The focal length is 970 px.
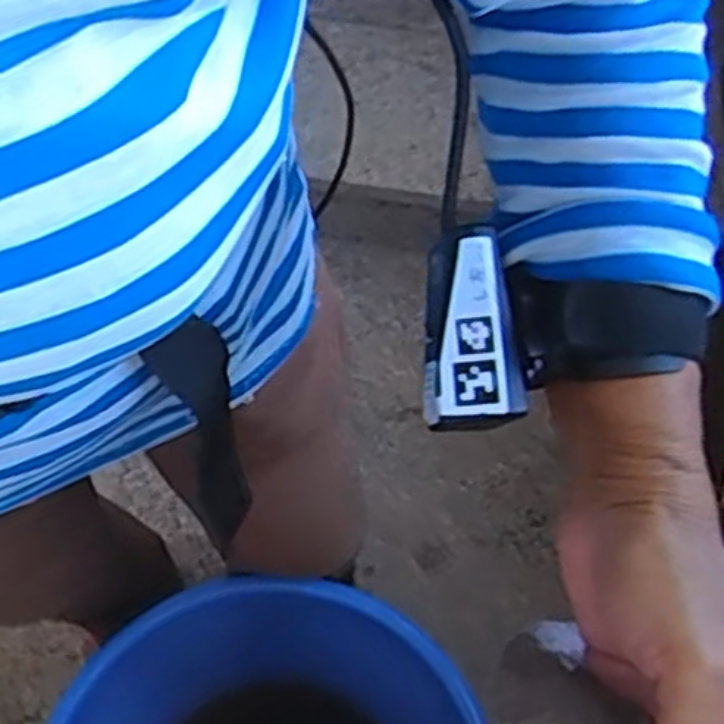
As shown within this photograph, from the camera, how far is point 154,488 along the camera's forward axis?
3.990 ft

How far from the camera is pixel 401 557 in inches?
45.11

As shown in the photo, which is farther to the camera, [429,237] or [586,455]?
[429,237]

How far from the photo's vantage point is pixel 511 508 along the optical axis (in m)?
1.235

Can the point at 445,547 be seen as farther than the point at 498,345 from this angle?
Yes

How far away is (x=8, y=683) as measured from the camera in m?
1.084

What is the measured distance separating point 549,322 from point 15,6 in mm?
224

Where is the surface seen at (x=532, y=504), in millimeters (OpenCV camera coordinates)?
(214, 179, 1233)

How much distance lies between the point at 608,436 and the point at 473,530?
36.50 inches

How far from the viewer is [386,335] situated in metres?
1.340

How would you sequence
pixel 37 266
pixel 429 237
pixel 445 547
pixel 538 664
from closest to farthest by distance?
1. pixel 37 266
2. pixel 538 664
3. pixel 445 547
4. pixel 429 237

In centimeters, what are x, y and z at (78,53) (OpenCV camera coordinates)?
(-5.2, -5.6, 17.6)

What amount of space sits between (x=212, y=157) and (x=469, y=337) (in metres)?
0.144

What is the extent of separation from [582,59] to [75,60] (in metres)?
0.191

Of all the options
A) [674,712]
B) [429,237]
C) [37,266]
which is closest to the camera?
[37,266]

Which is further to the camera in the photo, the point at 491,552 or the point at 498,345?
the point at 491,552

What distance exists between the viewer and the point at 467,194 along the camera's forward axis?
123.6cm

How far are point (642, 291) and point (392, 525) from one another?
888 mm

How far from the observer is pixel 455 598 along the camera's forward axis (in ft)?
3.813

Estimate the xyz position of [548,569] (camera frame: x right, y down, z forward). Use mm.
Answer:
(228, 252, 1198)

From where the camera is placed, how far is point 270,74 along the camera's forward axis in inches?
8.98

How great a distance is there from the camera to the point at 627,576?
0.302 meters

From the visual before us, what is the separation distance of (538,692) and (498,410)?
0.101 metres
